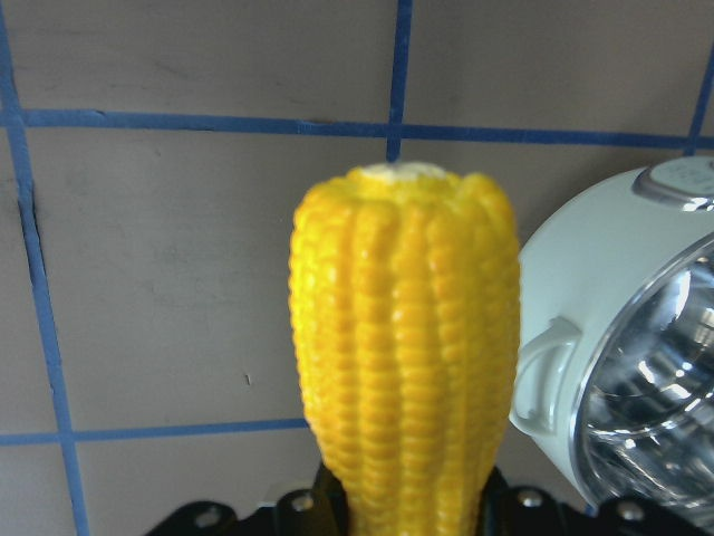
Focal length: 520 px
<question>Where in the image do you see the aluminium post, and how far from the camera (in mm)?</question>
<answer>I can't answer that: there isn't an aluminium post in the photo.</answer>
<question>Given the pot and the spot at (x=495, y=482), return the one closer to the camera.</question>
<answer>the spot at (x=495, y=482)</answer>
